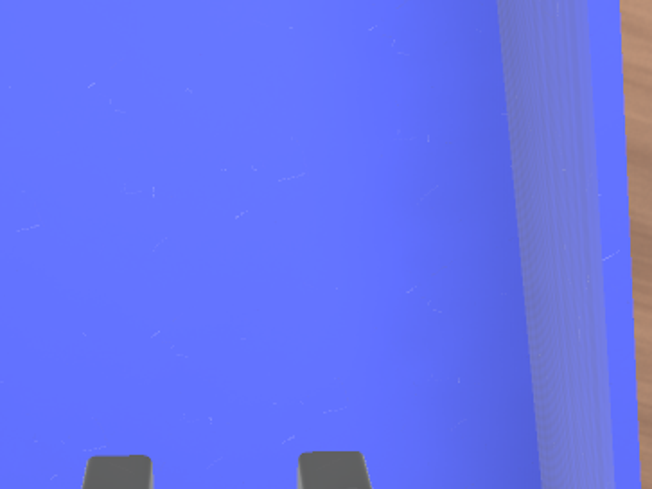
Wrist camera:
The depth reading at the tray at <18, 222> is 6.8 inches.
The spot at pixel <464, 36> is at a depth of 6.6 inches.
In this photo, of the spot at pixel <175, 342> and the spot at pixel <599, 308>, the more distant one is the spot at pixel <175, 342>.
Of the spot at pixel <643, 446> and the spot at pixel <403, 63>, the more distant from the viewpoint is the spot at pixel <643, 446>.
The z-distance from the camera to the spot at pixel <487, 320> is 7.5 inches.
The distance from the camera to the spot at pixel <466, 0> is 6.5 inches.
